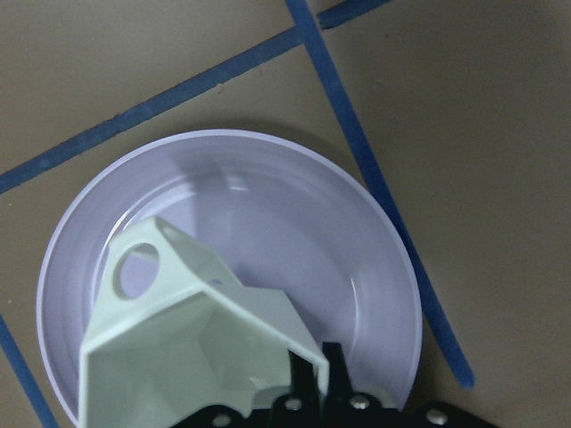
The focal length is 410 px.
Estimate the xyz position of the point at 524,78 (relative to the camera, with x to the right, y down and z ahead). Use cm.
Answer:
(12.2, -7.0, 21.3)

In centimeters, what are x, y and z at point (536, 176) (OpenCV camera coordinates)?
(13.1, -1.9, 21.8)

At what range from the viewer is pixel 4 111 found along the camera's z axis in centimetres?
23.3

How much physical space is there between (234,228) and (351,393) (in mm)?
127

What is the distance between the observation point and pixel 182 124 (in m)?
0.227

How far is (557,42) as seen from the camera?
21.0 centimetres

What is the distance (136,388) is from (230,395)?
0.068 meters

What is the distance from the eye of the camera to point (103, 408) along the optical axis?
0.508ft

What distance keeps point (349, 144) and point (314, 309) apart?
92 mm

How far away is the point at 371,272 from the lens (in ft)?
0.716

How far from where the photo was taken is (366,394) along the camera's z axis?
0.379 ft

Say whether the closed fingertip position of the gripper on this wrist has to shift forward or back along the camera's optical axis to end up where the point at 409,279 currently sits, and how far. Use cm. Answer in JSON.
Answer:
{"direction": "forward", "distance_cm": 4.1}

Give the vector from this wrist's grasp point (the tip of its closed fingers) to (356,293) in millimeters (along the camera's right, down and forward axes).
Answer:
(25, -15, 64)

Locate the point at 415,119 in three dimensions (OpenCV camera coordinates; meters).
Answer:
(0.067, -0.050, 0.219)

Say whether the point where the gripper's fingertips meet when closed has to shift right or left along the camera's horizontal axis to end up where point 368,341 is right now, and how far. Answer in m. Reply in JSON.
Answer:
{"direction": "right", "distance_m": 0.031}

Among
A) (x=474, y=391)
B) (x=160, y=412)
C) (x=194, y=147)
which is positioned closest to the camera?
(x=160, y=412)

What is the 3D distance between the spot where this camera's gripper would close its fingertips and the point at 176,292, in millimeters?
62

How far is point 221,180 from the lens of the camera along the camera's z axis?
8.74 inches

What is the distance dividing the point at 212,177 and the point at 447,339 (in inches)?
6.19

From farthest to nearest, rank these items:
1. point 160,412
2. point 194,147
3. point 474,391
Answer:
point 474,391, point 194,147, point 160,412

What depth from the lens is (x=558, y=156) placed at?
21.6cm

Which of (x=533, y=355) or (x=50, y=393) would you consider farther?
(x=50, y=393)

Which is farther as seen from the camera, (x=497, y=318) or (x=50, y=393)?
(x=50, y=393)

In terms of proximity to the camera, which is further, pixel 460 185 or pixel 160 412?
pixel 460 185

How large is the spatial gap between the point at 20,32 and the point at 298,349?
0.228 meters

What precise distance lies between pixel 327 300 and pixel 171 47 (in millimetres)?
162

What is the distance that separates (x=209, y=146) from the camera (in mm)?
208
